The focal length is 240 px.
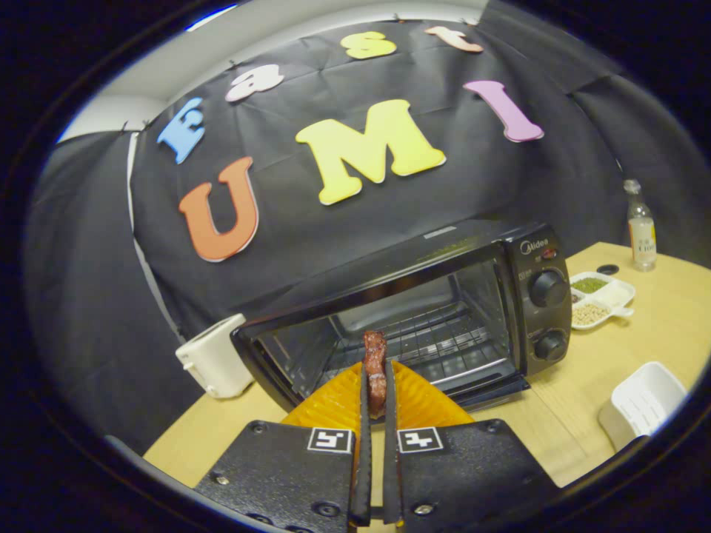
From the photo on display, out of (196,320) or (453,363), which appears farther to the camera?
(196,320)

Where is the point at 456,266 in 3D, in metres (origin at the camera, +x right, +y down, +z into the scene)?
(0.079, -0.001, 0.176)

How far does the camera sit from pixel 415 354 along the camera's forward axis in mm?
301

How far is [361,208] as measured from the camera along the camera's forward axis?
1.917ft

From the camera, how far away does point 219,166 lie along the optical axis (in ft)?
2.06

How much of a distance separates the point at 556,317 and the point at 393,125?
2.140ft

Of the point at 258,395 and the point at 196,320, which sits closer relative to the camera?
the point at 258,395

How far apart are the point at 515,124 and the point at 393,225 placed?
55.0 centimetres

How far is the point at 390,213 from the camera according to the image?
0.57 metres

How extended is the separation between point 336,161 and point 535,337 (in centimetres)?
62.2

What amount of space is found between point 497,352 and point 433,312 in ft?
0.58

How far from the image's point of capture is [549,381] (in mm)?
174

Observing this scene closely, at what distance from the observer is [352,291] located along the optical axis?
19.6 centimetres

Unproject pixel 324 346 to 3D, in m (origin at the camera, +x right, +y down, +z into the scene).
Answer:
(-0.051, 0.142, 0.352)

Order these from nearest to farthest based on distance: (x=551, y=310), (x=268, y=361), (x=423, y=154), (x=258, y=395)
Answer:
(x=551, y=310)
(x=268, y=361)
(x=258, y=395)
(x=423, y=154)

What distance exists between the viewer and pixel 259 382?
229mm

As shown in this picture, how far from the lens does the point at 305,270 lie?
61.6 cm

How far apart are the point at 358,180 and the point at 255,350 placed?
0.52 metres

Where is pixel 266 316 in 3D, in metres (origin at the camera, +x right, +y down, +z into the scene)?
(-0.093, 0.058, 0.230)

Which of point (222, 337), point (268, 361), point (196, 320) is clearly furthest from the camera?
point (196, 320)

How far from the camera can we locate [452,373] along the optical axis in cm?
23.3

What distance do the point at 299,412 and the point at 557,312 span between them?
0.749 feet

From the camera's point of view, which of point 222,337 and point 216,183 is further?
point 216,183
